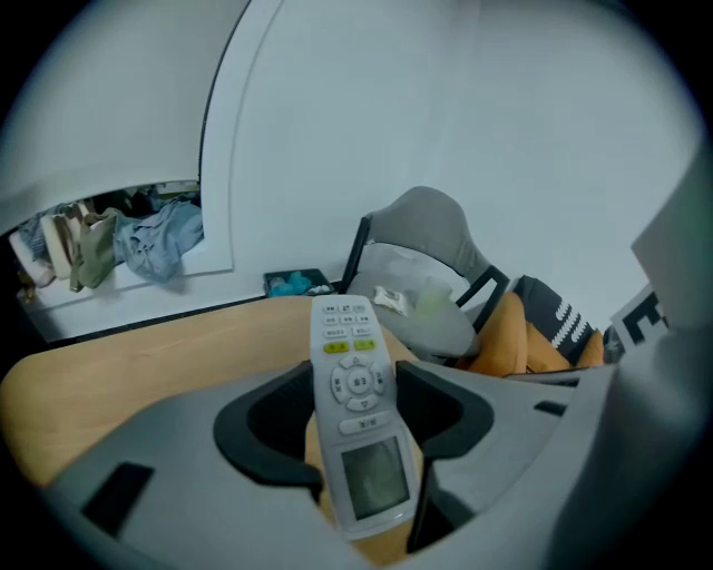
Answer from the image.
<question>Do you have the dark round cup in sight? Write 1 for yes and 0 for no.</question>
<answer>0</answer>
<question>Give the pixel coordinates of the white remote.</question>
<answer><358, 435></answer>
<question>Find the depth of the spot at pixel <284, 212>.</question>
<answer>Maybe 622 millimeters.</answer>
